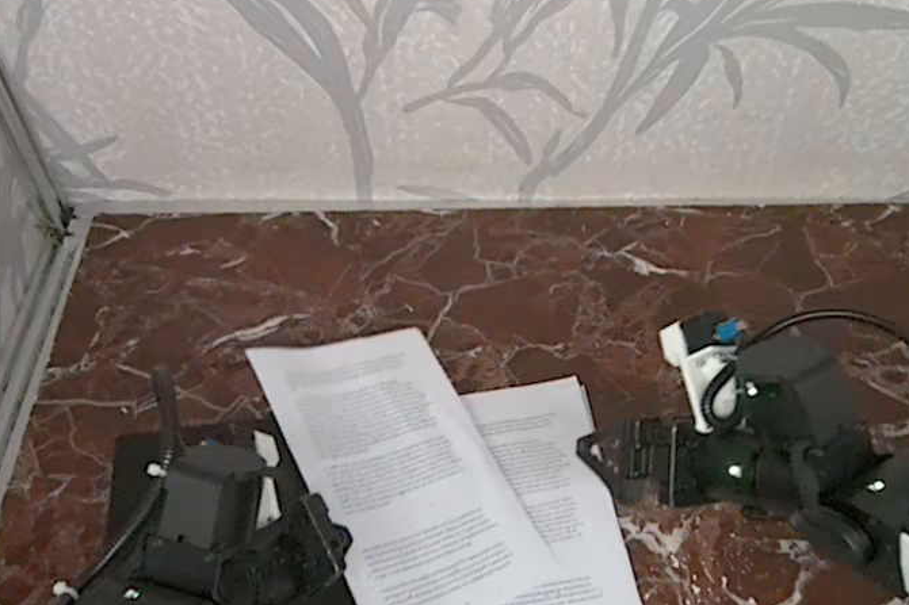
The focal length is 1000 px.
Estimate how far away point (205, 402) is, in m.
1.060
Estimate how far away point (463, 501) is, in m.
0.955
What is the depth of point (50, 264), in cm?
124.3
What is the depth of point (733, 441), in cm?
73.3
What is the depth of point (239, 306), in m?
1.148
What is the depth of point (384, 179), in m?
1.254
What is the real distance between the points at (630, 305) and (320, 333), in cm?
35.5
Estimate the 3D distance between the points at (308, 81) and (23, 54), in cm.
30.9
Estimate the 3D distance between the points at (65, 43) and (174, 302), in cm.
30.6
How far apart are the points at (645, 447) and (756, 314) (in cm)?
44.9
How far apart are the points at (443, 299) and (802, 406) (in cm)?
57.0
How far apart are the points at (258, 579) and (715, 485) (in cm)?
33.9
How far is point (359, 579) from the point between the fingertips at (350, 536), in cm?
3.8
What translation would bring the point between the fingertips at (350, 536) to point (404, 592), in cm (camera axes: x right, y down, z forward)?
4.6, 5.1, 0.9
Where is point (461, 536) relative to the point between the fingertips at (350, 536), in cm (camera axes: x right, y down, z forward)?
9.4, 1.7, 6.9
